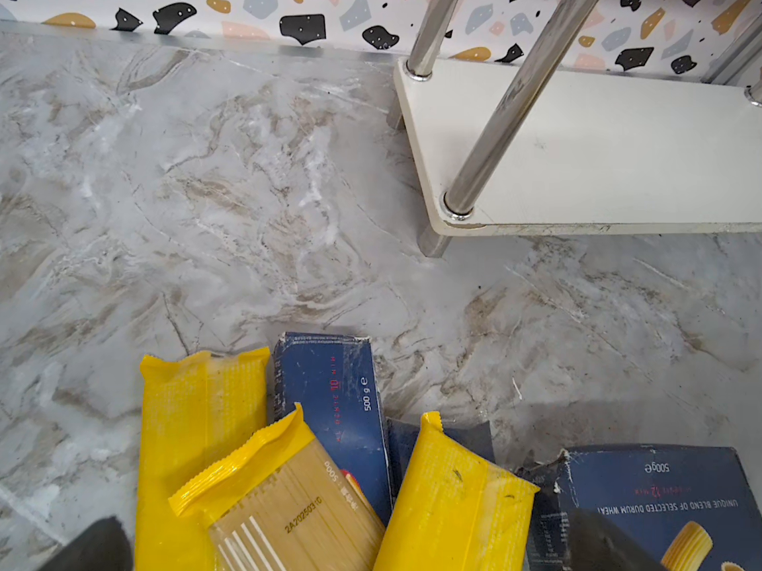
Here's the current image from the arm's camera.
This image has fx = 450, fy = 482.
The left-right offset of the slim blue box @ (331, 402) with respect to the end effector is 14 millimetres left.
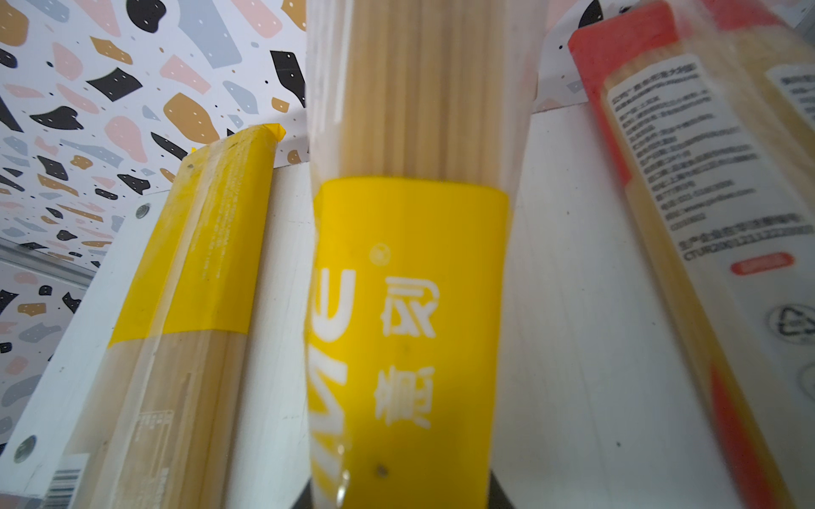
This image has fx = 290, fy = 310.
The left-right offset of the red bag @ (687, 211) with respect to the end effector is 108 millimetres right.
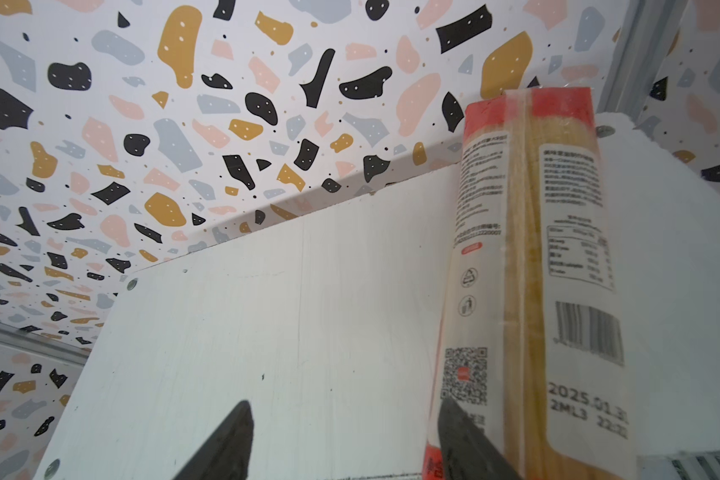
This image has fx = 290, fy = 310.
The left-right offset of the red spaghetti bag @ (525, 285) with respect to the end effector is 86 millimetres right.
